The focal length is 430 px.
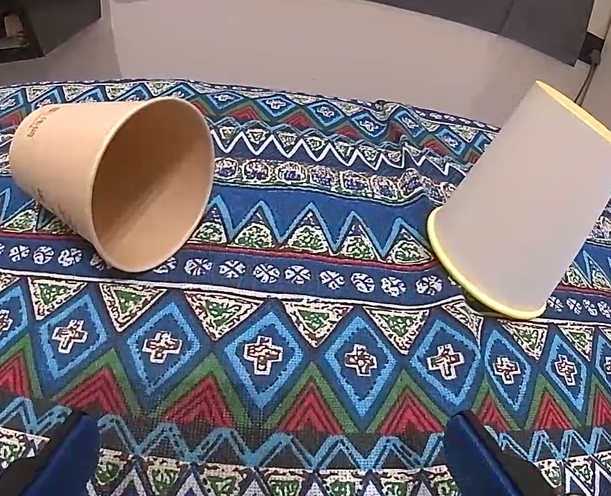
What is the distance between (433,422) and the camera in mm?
139

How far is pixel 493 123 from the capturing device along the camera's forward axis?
1027 mm

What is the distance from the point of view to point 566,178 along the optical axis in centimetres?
14.5

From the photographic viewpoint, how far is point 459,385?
0.15m

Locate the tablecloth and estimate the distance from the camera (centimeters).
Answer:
(257, 349), 15.1 centimeters

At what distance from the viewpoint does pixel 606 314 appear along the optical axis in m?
0.20

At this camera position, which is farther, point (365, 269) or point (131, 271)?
point (365, 269)

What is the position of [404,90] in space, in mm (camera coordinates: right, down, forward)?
(243, -384, 971)

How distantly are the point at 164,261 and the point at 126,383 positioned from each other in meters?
0.06

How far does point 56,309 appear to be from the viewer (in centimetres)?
14.8

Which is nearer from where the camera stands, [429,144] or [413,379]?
[413,379]

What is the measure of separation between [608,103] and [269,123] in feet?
3.45

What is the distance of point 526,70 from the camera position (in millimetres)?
925

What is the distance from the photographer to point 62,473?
74mm

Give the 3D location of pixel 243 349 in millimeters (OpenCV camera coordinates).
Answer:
(-22, 37, 150)

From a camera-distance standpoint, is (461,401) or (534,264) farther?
(534,264)

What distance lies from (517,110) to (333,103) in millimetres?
185

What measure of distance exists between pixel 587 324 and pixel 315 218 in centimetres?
15.8
